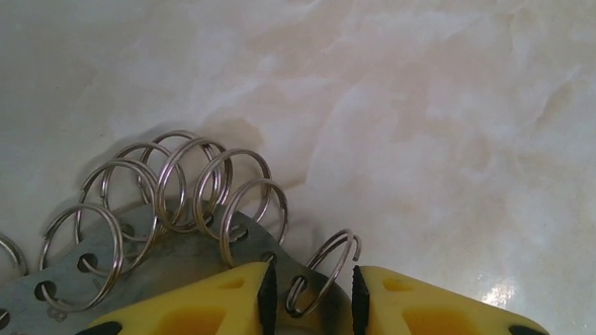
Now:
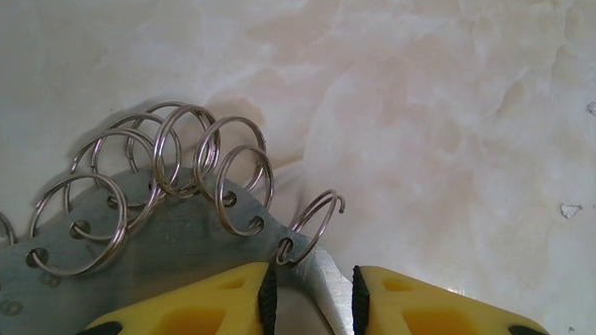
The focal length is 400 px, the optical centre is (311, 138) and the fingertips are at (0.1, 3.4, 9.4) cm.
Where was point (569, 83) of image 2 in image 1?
out of view
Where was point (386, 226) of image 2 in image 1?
[401, 258]
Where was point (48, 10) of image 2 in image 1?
[39, 32]
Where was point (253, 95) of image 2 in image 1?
[252, 114]
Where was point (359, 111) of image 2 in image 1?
[371, 127]
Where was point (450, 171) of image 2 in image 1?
[477, 192]
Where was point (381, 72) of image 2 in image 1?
[399, 81]
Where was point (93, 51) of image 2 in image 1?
[83, 73]
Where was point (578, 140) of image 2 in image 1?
out of view
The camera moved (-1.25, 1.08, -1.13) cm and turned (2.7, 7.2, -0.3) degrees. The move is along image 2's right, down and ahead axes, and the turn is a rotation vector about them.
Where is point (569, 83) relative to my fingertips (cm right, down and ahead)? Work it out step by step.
In image 1: out of view, so can't triangulate
Depth by eye ≈ 16.7 cm
Right of the camera ≈ 10.9 cm
Down from the camera ≈ -2.4 cm
From the fingertips = (right, down, depth) − fingertips = (10.9, -2.4, 16.7) − (0.1, 3.4, 9.4) = (10.8, -5.8, 7.3) cm
Between the fingers? no
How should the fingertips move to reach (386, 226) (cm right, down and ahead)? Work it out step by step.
In image 1: (401, 258)
Lens distortion: small
Without the rotation = (401, 258) rotated by (-2.7, -7.2, 0.3) degrees = (350, 277)
Parallax in y = 277 − 226 = 51 px
Pixels from centre = 277 − 138 = 139 px
Depth = (focal length × move down − pixels from centre × move ahead) ÷ parallax = (400 × 1.08 − 139 × (-1.13)) ÷ 51 = (432 − (-157.07)) ÷ 51 = 589.07 ÷ 51 = 11.6 cm
Right of the camera = (x − centre x) × depth ÷ focal length = (386 − 311) × 11.6 ÷ 400 = 2.2 cm
Down from the camera = (y − centre y) × depth ÷ focal length = (226 − 138) × 11.6 ÷ 400 = 2.6 cm
From the fingertips = (right, down, depth) − fingertips = (2.2, 2.6, 11.6) − (0.1, 3.4, 9.4) = (2.1, -0.8, 2.2) cm
Between the fingers? no
